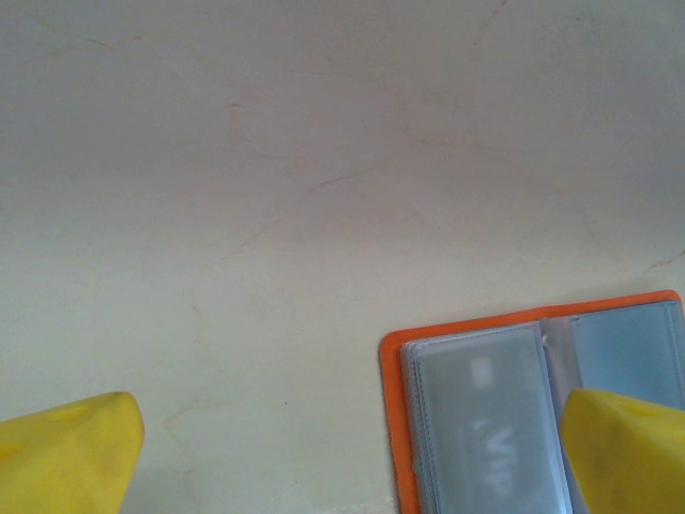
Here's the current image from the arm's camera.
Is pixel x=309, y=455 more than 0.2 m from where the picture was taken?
no
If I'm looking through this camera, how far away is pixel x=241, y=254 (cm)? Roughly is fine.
Roughly 15 cm.
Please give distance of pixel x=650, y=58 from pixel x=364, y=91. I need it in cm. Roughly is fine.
roughly 17 cm
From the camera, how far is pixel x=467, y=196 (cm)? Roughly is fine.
I'd say 18 cm.
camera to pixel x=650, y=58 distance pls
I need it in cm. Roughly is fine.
Somewhere near 22 cm.
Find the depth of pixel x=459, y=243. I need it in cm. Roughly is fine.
I'd estimate 18 cm.
